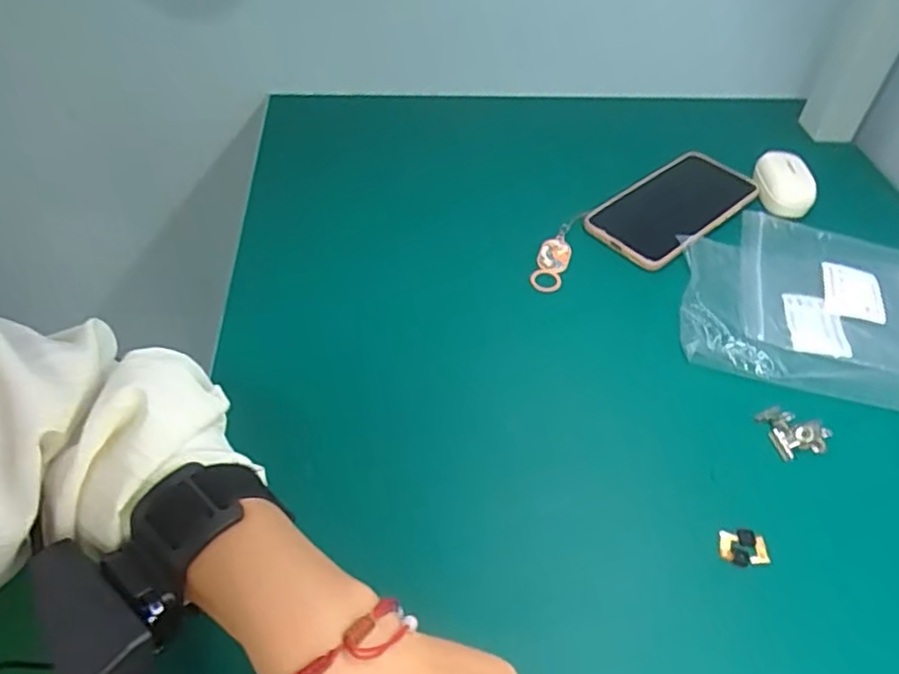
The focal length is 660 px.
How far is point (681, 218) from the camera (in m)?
0.56
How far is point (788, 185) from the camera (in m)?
0.57
